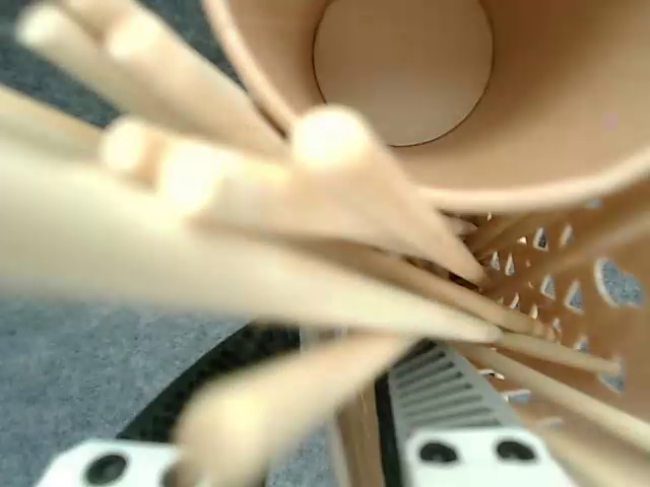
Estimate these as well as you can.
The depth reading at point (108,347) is 29.8 cm.
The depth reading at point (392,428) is 8.4 cm.
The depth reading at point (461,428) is 8.1 cm.
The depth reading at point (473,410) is 8.5 cm.
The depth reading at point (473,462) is 7.2 cm.
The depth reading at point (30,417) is 30.7 cm.
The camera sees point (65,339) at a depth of 30.0 cm.
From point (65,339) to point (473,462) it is 29.9 cm.
